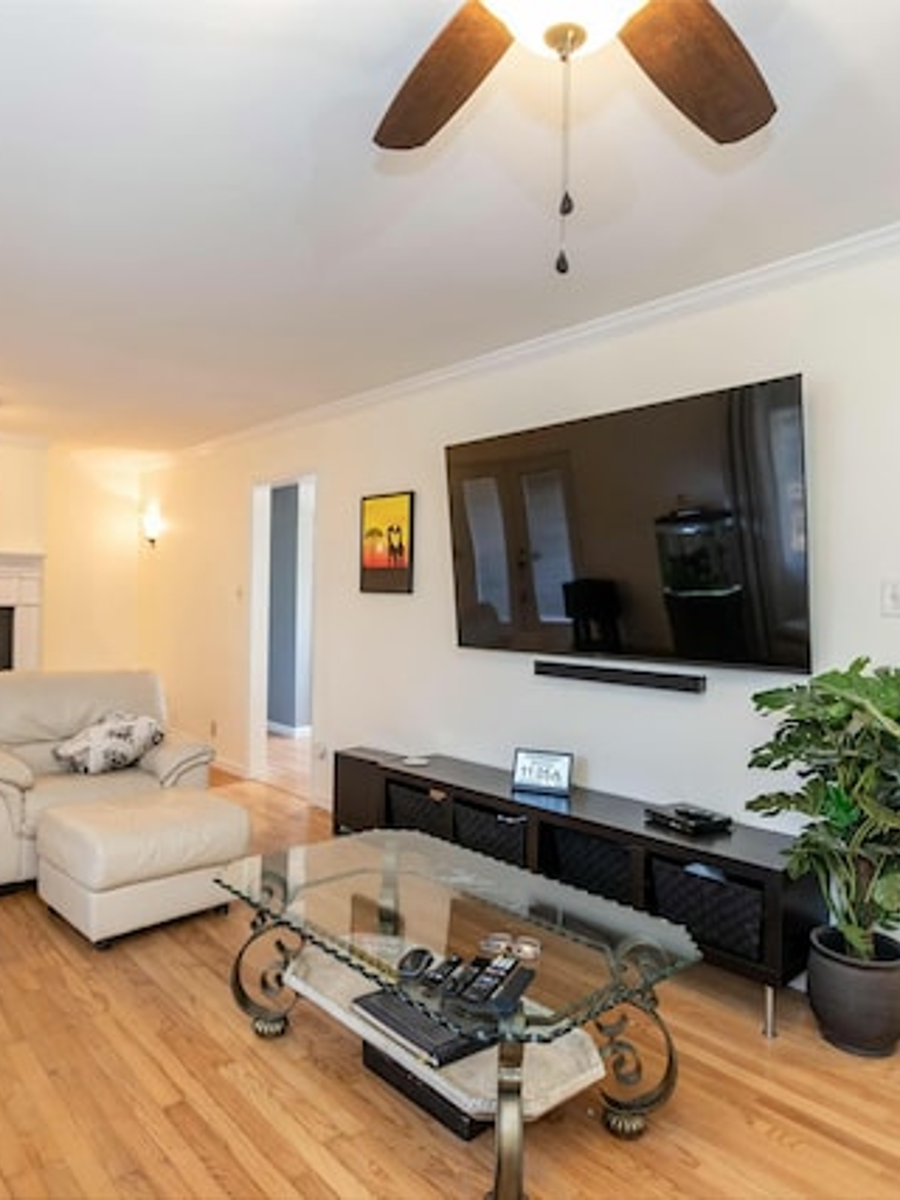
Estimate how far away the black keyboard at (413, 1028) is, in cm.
204.4
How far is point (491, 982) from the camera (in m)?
1.916
